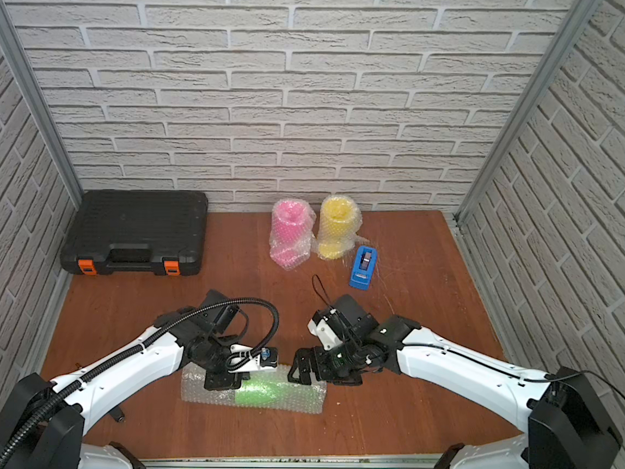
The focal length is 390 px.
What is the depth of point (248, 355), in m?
0.699
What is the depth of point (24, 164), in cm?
93.9
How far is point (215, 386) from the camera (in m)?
0.732
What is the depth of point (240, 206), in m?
1.245
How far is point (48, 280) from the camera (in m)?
1.059
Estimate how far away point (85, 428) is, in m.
0.427
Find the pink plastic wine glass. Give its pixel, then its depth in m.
(291, 221), 0.979 m
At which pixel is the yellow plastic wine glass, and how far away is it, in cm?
(338, 214), 105.6 cm
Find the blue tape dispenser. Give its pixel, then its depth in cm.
(362, 272), 105.2 cm
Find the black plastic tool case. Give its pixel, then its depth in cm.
(120, 229), 110.5 cm
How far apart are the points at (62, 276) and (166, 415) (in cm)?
53.2
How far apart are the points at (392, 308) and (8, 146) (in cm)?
99.2
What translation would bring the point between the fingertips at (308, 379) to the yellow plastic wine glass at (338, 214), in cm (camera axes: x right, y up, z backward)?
11.2, 36.7, -23.4
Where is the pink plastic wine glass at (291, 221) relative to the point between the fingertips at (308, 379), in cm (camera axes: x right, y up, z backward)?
-2.1, 34.2, -15.6
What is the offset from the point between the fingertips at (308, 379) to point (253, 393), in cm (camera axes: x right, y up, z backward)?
-11.3, -2.5, 0.9
